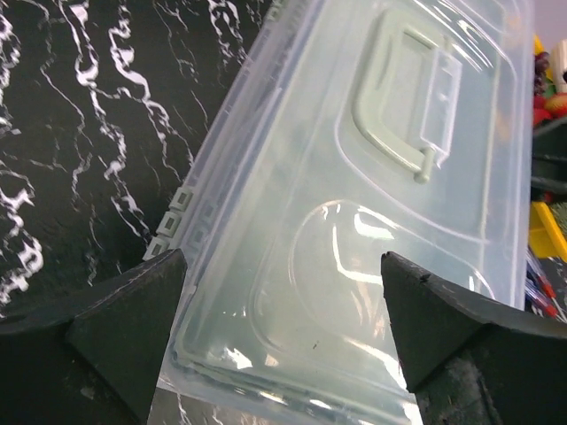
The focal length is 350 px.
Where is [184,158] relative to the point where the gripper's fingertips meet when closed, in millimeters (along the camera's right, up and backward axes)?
(-104, 81, -217)

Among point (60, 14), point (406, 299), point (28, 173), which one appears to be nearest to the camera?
point (406, 299)

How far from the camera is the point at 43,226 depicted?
298mm

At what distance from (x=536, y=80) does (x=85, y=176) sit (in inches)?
26.61

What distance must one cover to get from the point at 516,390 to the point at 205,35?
0.453 meters

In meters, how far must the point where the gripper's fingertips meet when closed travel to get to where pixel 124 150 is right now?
0.264

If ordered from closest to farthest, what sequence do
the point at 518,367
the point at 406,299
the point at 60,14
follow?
the point at 518,367, the point at 406,299, the point at 60,14

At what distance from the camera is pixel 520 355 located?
0.061 m

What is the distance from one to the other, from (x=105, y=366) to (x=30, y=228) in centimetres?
27.2

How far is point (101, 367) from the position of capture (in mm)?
84

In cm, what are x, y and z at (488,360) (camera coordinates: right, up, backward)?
(4.2, -3.0, -7.1)

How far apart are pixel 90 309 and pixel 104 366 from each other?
15 mm

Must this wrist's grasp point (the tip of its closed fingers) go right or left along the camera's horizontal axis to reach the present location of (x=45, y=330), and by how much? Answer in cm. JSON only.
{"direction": "left", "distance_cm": 4.4}

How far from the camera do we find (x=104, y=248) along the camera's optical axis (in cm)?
31.3

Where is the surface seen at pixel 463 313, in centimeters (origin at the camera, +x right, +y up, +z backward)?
(4.3, -2.4, -8.2)

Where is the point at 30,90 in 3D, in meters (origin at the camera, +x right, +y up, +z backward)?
(-0.239, 0.118, -0.321)

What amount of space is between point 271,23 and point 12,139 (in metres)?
0.334

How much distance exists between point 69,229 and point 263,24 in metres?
0.348

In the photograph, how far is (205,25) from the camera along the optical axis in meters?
0.419

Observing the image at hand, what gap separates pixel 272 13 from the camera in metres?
0.468

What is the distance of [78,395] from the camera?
75 millimetres

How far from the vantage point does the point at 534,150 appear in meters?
0.321

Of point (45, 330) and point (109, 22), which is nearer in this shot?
point (45, 330)

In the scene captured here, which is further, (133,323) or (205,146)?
(205,146)

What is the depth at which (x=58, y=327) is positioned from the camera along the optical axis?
0.069m

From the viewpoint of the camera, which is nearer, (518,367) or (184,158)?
(518,367)

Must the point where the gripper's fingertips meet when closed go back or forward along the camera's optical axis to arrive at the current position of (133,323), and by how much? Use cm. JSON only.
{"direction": "back", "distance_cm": 4.9}
